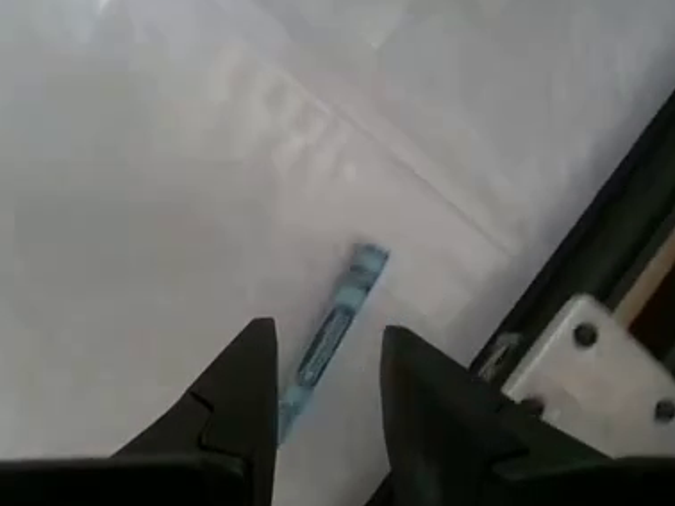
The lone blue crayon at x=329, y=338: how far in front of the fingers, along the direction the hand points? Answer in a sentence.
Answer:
Along where the gripper points, the separation between its tips and the lone blue crayon at x=329, y=338 is 6.5 centimetres.
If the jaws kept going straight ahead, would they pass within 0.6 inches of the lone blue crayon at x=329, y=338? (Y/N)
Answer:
N
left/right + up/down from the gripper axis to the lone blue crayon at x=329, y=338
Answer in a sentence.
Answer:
The alignment correction needed for the lone blue crayon at x=329, y=338 in the gripper's frame is 0.5 centimetres to the right and 3.3 centimetres down.
